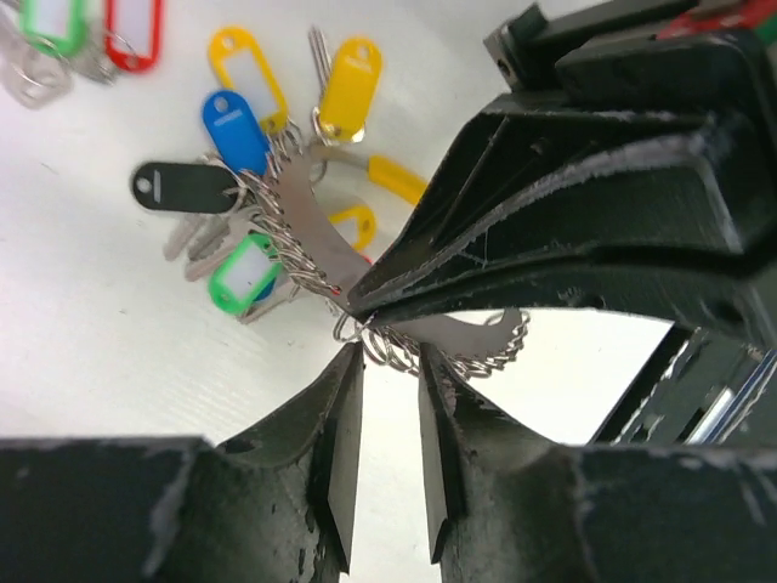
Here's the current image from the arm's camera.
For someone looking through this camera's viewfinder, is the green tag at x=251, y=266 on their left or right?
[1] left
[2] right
1
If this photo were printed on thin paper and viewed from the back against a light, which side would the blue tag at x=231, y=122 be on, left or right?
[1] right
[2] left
1
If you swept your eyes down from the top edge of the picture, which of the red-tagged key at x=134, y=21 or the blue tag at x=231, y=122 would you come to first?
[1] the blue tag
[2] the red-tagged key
2
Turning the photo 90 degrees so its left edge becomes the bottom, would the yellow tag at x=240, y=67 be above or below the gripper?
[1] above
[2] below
2
